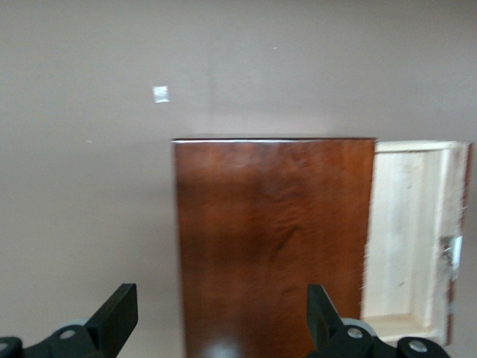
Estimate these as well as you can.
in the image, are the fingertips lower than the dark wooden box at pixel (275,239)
Yes.
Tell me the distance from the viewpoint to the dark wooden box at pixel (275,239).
Looks like 38.0 cm.
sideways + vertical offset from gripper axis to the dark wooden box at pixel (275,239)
Shift 5.5 cm right and 3.2 cm down.
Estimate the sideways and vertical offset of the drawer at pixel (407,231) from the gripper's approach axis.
The gripper should go 29.3 cm right and 5.0 cm down.
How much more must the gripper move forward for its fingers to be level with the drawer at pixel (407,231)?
32.2 cm more.
